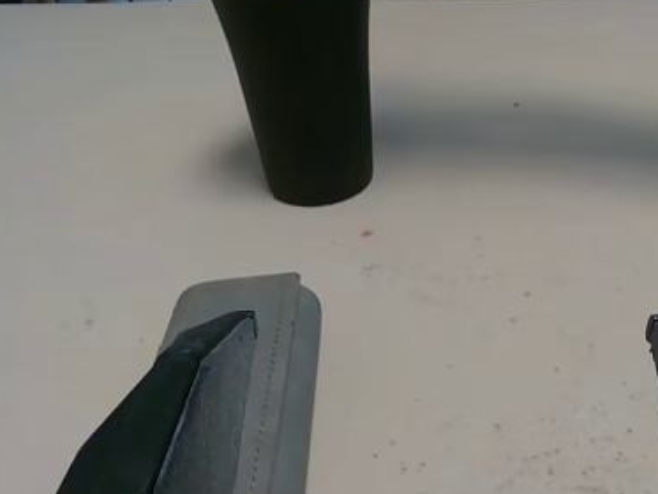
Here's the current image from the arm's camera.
What distance is the spot at pixel [161, 112] from the camera at?
A) 114 mm
B) 241 mm
C) 54 mm
D) 512 mm
Answer: D
Is the spot at pixel [244, 173] more than 250 mm from where the picture was taken?
A) No
B) Yes
Answer: B
Find the depth of the spot at pixel [313, 127].
A) 344 mm
B) 183 mm
C) 97 mm
Answer: A
Does the gap between the lens and the spot at pixel [350, 41] exceed 500 mm?
A) No
B) Yes
Answer: A
